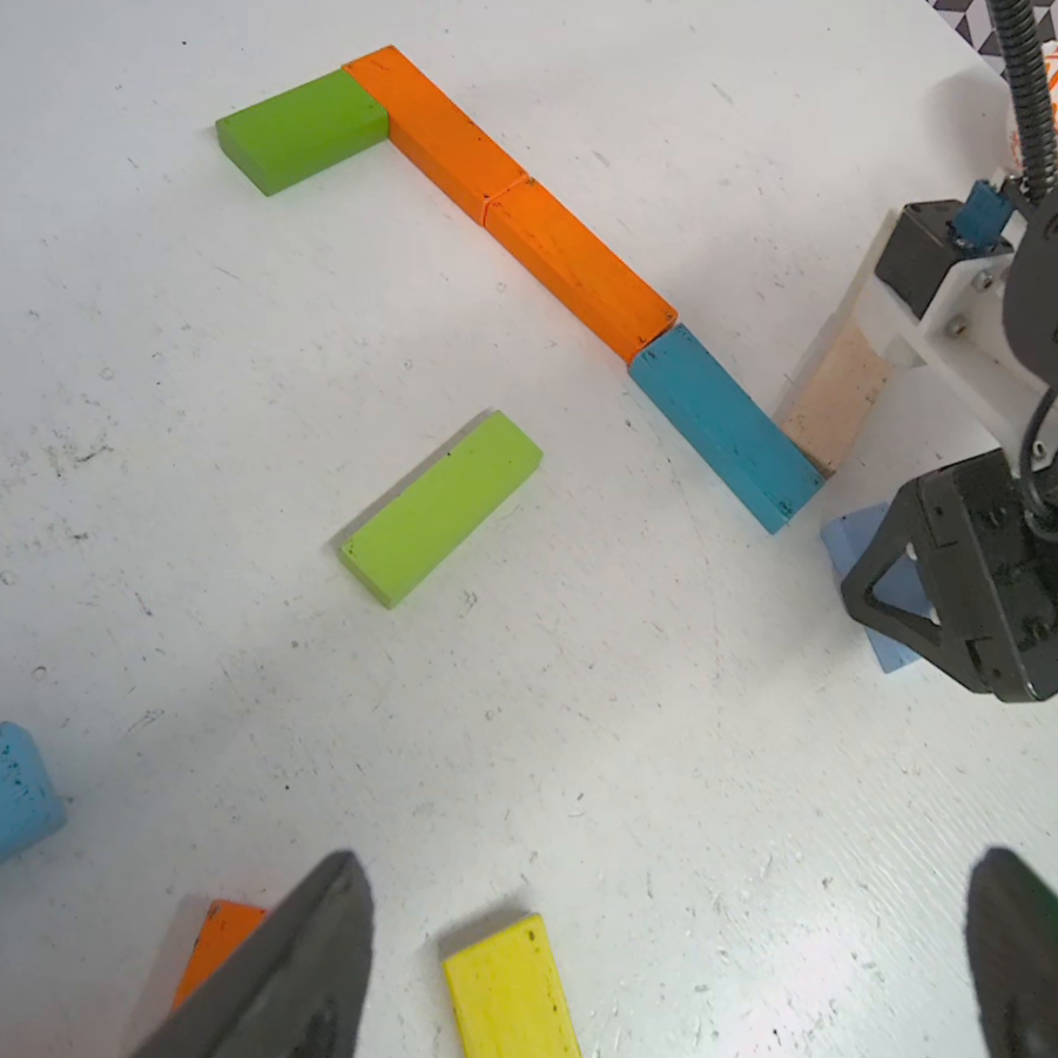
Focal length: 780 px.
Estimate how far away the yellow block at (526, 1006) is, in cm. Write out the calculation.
Physical size ≈ 2.9 cm
Endpoints: (458, 1025), (563, 996)
Size in the image = √((563 − 458)² + (1025 − 996)²) = 109 px
Distance from the camera = focal length × physical size ÷ size in the image = 780 × 2.9 ÷ 109 = 20.8 cm
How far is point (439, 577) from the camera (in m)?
0.273
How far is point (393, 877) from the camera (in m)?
0.229
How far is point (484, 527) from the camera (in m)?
0.286
